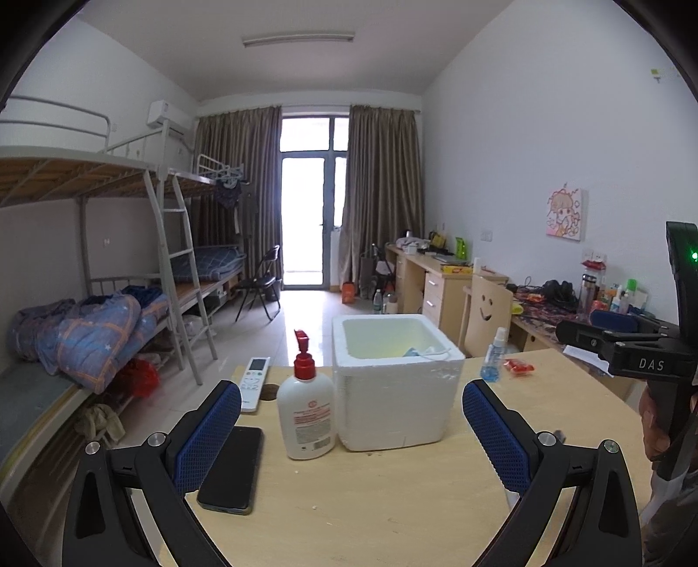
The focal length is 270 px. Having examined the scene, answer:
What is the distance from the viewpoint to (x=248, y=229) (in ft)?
10.924

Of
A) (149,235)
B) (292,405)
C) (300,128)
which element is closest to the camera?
(292,405)

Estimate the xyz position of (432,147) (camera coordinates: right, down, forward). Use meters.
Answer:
(1.086, -2.067, 3.000)

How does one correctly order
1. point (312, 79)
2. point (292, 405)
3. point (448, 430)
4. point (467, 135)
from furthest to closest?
1. point (312, 79)
2. point (467, 135)
3. point (448, 430)
4. point (292, 405)

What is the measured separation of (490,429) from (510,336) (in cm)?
120.4

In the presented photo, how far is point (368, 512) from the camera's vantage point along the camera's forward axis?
0.263 meters

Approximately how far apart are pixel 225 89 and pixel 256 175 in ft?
5.012

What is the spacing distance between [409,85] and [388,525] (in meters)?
4.301

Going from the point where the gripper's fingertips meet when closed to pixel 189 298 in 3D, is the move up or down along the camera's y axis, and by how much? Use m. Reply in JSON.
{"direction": "up", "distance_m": 0.072}

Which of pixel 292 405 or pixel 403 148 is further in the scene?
pixel 403 148

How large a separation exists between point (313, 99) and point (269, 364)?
3924 mm

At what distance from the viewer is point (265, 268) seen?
131.40 inches

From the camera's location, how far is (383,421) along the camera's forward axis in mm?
350

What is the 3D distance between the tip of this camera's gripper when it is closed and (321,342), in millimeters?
2290

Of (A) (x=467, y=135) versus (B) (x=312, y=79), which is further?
(B) (x=312, y=79)

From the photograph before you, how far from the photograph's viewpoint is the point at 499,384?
52.7 centimetres

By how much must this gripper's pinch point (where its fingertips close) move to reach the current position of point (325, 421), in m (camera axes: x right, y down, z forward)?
(-0.033, 0.124, 0.209)

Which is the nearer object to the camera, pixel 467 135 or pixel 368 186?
pixel 467 135

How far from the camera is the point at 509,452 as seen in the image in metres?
0.066

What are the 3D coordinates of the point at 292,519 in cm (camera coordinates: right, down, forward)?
(-7.1, 26.5, 24.7)

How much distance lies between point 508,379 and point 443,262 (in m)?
1.823

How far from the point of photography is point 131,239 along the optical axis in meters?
2.071

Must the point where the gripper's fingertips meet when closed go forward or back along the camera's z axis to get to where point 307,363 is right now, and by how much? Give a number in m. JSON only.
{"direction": "forward", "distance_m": 0.179}

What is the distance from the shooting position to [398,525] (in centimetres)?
24.2

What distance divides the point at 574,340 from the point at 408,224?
145.53 inches

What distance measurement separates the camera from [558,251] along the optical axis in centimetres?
122.6

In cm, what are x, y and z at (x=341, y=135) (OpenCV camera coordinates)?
(-12.3, -244.9, 335.2)
